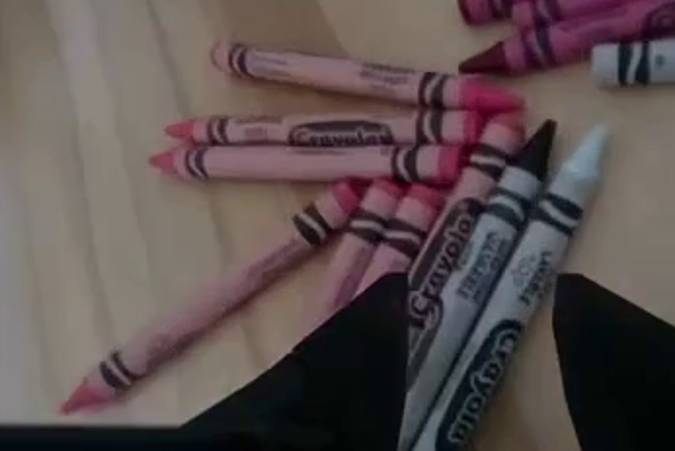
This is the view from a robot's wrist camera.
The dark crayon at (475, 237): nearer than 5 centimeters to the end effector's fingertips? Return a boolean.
True
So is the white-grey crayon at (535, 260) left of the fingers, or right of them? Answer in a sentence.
In this image, the white-grey crayon at (535, 260) sits on the gripper's right.
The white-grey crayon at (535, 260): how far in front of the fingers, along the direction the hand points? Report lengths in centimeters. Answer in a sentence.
The forward offset of the white-grey crayon at (535, 260) from the gripper's fingertips along the gripper's axis is 1.8 centimeters.
